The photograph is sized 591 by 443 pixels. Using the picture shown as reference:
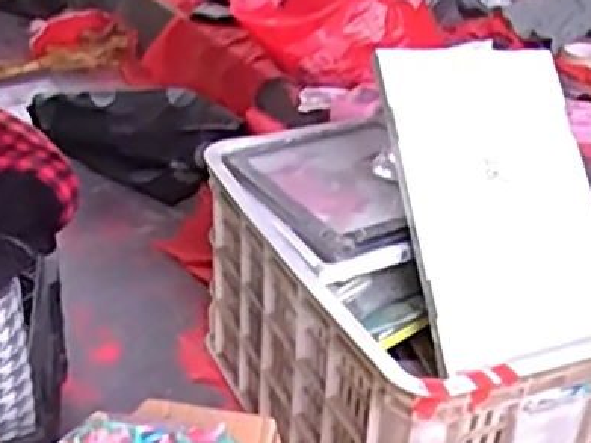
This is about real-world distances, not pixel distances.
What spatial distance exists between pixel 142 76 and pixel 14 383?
131.2 cm

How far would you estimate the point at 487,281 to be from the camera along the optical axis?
934 millimetres

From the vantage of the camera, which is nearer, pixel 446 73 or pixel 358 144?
pixel 446 73

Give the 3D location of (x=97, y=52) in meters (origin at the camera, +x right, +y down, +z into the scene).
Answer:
(-0.445, -0.381, 2.050)

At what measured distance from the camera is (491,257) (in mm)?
943

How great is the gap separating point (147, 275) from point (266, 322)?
436 mm

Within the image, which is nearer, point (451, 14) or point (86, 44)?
point (451, 14)

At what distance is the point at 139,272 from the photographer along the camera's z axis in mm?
1445

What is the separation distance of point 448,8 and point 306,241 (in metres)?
0.986

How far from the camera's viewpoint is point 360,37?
1.486 meters

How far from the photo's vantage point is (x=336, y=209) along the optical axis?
996 mm

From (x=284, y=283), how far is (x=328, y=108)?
0.590 metres

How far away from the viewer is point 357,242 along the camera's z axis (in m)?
0.928

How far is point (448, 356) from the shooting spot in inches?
35.10

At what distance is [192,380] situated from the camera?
1.237 m

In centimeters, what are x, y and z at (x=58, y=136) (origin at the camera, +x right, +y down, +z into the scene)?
(-42.9, -15.3, 164.5)

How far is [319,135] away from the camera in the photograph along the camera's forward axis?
120.1 centimetres

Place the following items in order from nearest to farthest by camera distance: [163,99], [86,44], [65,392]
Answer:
[65,392]
[163,99]
[86,44]

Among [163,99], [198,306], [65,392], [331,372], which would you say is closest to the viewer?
[331,372]

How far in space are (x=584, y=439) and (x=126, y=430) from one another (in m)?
0.499

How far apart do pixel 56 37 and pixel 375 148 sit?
1206 mm

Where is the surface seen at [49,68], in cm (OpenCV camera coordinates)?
(-55.4, -34.3, 204.2)

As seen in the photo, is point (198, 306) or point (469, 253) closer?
point (469, 253)
